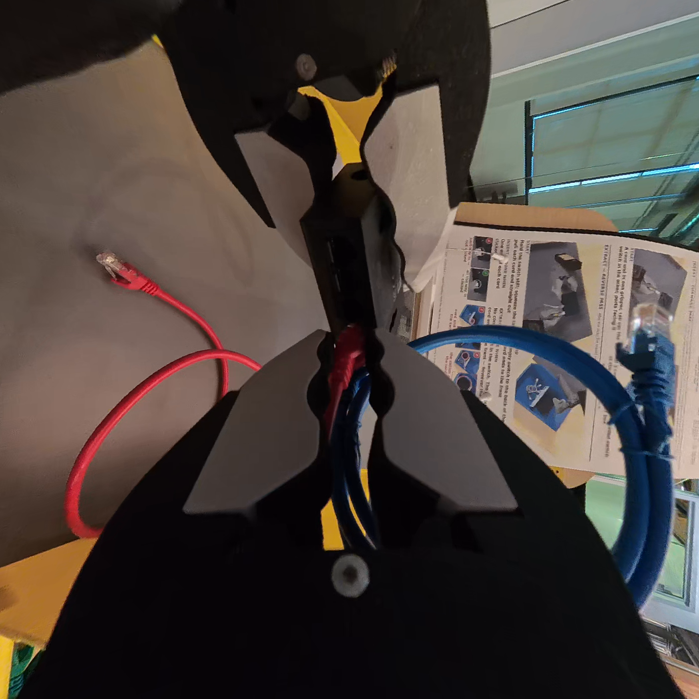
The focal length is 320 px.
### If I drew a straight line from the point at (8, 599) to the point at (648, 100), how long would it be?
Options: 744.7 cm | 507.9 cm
507.9 cm

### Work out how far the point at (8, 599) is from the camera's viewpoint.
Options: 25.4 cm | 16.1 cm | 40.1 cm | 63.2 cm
16.1 cm

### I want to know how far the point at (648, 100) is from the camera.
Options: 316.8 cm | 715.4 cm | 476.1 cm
316.8 cm

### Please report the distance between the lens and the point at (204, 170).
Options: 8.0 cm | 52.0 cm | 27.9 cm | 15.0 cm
27.9 cm

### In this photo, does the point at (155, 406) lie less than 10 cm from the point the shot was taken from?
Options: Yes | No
No

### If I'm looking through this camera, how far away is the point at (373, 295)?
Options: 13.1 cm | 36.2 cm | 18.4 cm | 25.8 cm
13.1 cm

